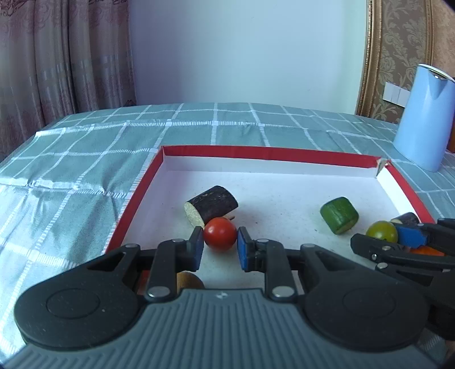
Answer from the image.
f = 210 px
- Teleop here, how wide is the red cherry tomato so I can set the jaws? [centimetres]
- 2.4 cm
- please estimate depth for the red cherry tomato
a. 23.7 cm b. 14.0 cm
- b
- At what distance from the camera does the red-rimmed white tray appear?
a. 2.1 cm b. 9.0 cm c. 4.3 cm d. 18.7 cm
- d
